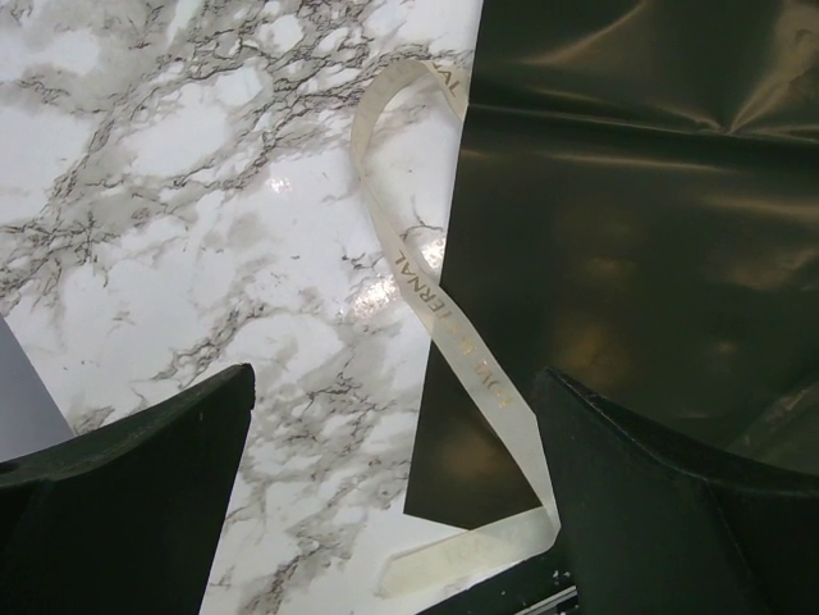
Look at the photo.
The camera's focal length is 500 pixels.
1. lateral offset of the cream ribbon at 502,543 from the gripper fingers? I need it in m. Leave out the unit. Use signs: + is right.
0.062
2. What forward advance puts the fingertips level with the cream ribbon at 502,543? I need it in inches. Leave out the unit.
0.3
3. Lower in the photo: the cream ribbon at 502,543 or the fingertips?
the cream ribbon at 502,543
